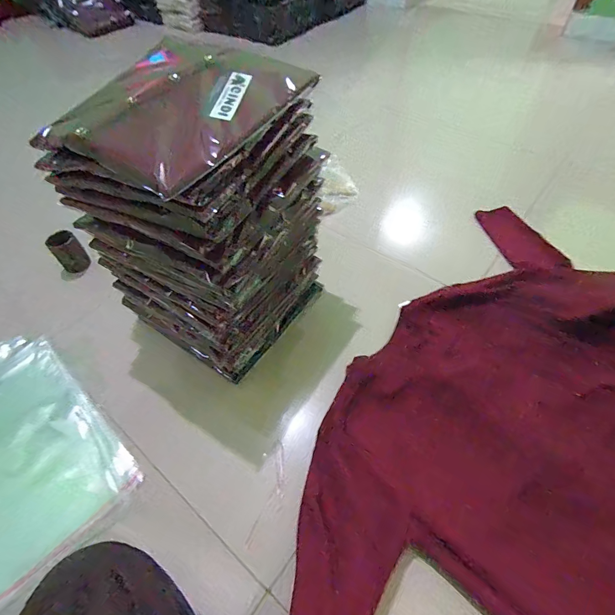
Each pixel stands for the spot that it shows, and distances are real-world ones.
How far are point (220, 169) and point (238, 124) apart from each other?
0.072m

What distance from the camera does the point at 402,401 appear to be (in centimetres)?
57.0

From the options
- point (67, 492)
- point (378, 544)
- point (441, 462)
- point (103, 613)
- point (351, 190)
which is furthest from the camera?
point (351, 190)

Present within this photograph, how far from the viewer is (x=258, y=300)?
0.574 m

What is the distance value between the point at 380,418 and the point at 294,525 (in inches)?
7.52

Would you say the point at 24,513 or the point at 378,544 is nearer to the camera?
the point at 378,544

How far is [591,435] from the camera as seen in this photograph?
1.753 ft

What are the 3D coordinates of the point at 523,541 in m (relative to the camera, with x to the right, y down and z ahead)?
(0.285, 0.308, 0.472)

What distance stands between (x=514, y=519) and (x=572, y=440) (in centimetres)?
15.4

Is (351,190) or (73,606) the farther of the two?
(351,190)

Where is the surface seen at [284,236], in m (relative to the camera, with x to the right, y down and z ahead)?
(-0.036, -0.108, 0.544)

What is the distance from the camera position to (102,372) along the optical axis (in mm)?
675

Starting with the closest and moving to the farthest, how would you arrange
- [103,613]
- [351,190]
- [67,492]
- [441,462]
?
1. [103,613]
2. [441,462]
3. [67,492]
4. [351,190]

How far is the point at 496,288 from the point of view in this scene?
67.4 cm

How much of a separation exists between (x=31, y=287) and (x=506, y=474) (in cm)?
99.1

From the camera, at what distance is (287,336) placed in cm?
68.3

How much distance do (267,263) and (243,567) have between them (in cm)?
41.2

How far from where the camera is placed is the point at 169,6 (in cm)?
173.4

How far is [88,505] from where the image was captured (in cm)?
56.2

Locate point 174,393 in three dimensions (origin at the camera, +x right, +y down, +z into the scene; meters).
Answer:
(-0.253, 0.164, 0.681)

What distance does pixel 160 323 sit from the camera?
2.087 ft

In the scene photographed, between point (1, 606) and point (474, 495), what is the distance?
62.7cm

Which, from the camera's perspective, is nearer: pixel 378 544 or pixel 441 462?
pixel 378 544
